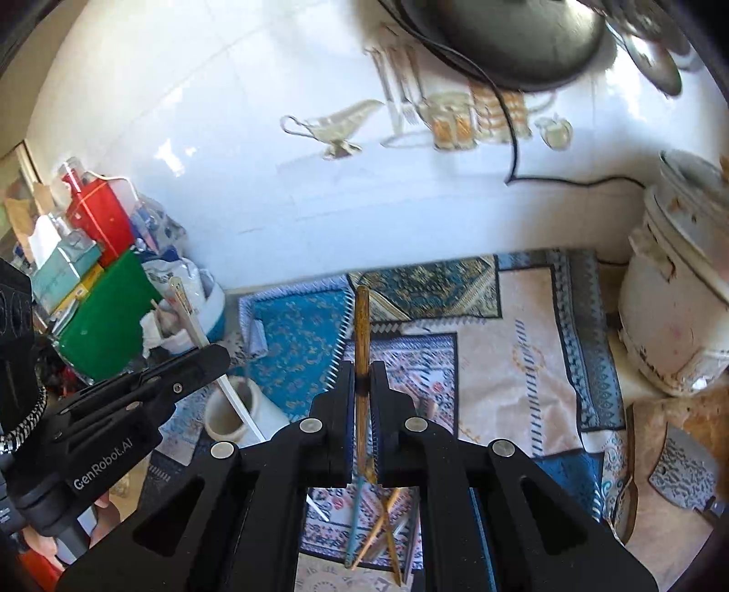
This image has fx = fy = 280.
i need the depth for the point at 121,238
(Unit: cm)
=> 46.1 centimetres
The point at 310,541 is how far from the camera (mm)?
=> 244 millimetres
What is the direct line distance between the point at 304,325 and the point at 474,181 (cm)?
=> 37.0 centimetres
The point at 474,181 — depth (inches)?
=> 12.6 inches
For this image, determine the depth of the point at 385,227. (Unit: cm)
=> 40.7 centimetres
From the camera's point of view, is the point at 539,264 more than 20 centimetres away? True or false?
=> true
